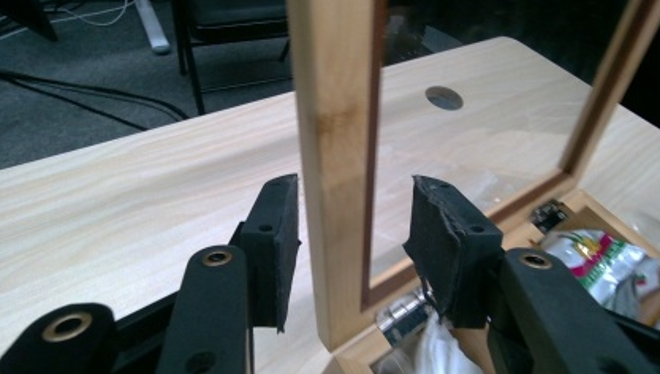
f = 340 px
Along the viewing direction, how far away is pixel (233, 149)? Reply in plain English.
From the lens, pixel (233, 149) is about 0.336 metres away.
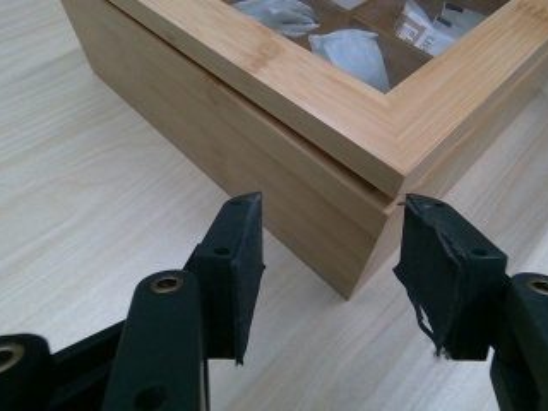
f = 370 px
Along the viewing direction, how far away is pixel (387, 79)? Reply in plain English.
From the lens, pixel (387, 79) is about 0.167 metres away.
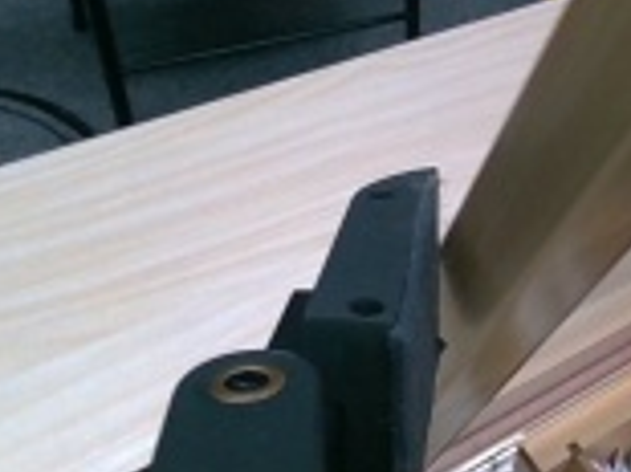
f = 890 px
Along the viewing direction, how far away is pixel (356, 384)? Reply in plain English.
From the lens, pixel (356, 384) is about 0.078 metres away.
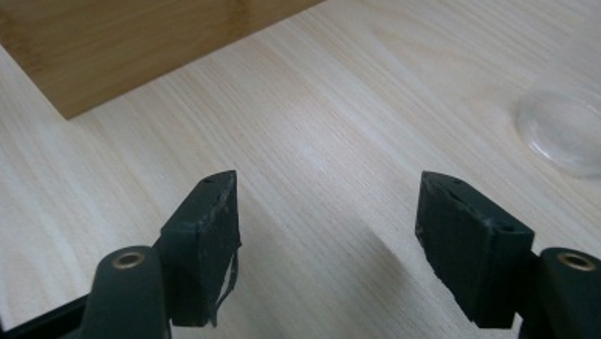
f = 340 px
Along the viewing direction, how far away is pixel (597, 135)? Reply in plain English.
From the lens, pixel (597, 135) is about 0.134 metres away.
